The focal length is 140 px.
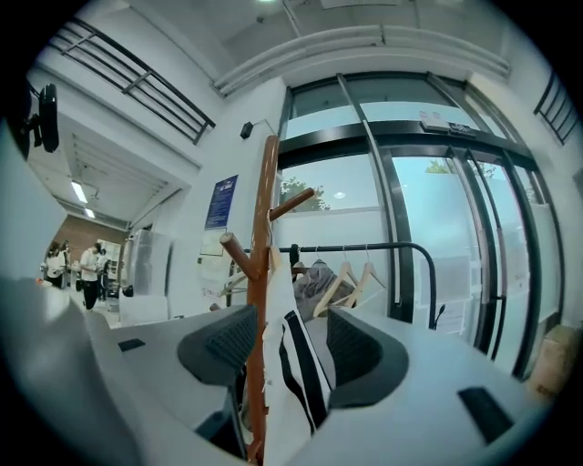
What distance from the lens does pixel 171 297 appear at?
1.16 meters

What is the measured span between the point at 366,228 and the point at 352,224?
11.2 centimetres

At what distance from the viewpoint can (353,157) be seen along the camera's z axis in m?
1.12

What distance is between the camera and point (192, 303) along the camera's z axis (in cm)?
97.5

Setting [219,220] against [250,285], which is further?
[219,220]

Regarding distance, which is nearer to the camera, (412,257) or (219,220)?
(412,257)

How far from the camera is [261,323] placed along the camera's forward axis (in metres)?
0.20

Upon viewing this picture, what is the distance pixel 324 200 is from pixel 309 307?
88.5 cm

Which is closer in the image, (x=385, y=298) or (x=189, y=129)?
(x=385, y=298)

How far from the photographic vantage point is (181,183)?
4.634 ft

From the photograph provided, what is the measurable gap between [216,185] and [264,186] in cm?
119.8

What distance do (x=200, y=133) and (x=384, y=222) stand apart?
9.052 ft

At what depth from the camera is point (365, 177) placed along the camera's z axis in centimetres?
103.6

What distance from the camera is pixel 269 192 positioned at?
0.25 m

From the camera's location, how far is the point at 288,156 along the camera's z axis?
1.32m

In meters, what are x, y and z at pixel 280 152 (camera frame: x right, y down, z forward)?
(-0.118, -0.889, 1.301)

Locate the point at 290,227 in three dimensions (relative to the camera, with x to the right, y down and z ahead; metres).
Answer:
(-0.011, -0.080, 1.167)

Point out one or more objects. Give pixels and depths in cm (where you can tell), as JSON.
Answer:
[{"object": "pole", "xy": [259, 299], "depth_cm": 20.6}, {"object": "jacket", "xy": [300, 373]}]
